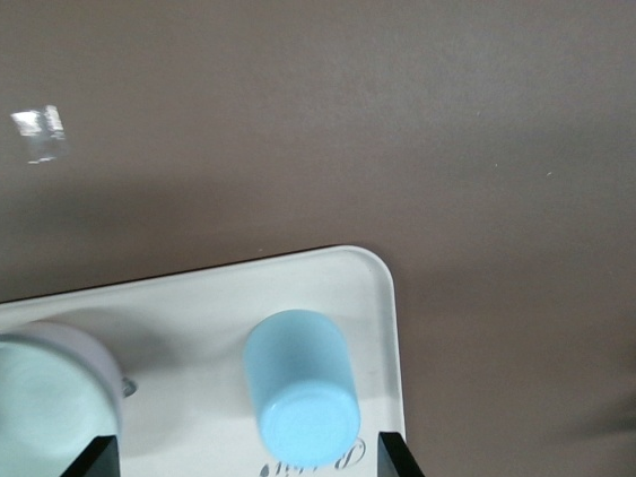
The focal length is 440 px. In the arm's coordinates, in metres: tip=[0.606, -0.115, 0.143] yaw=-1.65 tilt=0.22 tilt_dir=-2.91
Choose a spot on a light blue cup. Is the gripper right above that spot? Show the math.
Light blue cup: at (298, 370)
Where the gripper would land: (247, 303)
Error right in the picture ≈ 0.027 m
Error up in the picture ≈ -0.011 m
Picture right, in the arm's axes = (cos(yaw), sin(yaw)) = (cos(-1.65), sin(-1.65)) = (-0.079, -0.997)
Picture up, in the arm's axes = (-sin(yaw), cos(yaw)) = (0.997, -0.079)
Move = error right × picture right + error up × picture up = 0.027 × (-0.079, -0.997) + (-0.011) × (0.997, -0.079) = (-0.013, -0.026) m
Target = tip + move = (0.606, -0.115) + (-0.013, -0.026) = (0.593, -0.141) m
Distance to move = √((-0.013)² + (-0.026)²) = 0.029 m
Lined up (within 0.02 m)? 0.029 ≥ 0.02, so no
